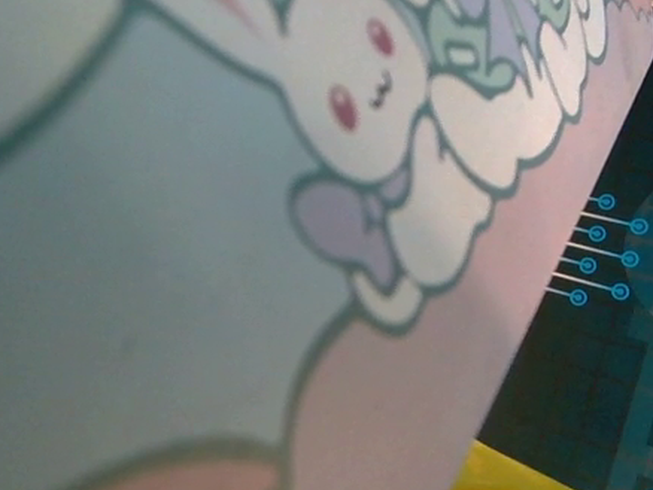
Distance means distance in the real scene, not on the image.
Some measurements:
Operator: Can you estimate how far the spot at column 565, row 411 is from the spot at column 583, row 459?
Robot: The spot at column 583, row 459 and the spot at column 565, row 411 are 2.0 in apart.
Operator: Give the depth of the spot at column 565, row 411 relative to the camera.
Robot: The camera is separated from the spot at column 565, row 411 by 24.1 in.
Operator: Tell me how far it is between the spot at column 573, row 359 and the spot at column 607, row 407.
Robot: The vector from the spot at column 573, row 359 to the spot at column 607, row 407 has a length of 2.3 in.
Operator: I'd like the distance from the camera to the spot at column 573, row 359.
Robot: In this image, the depth of the spot at column 573, row 359 is roughly 24.3 in.
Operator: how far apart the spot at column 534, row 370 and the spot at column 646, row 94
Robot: The spot at column 646, row 94 lies at a distance from the spot at column 534, row 370 of about 13.2 in.
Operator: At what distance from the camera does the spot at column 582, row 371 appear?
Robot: The spot at column 582, row 371 is at a depth of 24.1 in.
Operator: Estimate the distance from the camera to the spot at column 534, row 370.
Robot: The z-distance from the camera to the spot at column 534, row 370 is 24.9 in.
